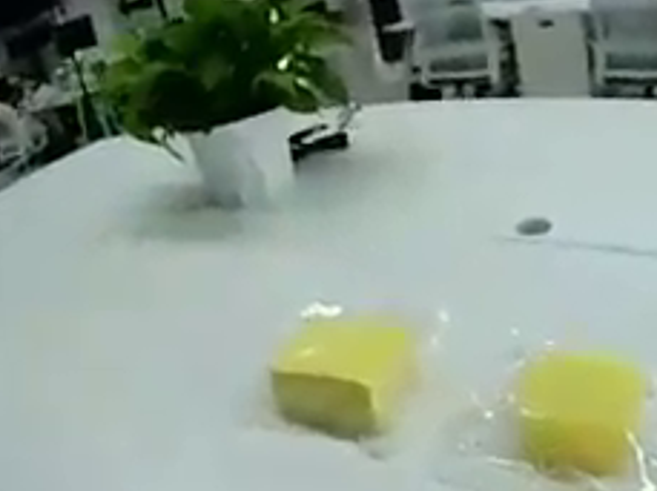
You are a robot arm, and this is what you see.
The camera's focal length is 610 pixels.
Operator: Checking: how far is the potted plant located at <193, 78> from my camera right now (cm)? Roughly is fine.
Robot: 78 cm
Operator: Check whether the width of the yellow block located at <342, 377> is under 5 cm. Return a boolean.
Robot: False
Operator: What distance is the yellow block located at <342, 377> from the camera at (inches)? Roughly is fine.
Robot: 16 in
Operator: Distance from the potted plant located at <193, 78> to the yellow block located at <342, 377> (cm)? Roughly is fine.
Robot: 56 cm
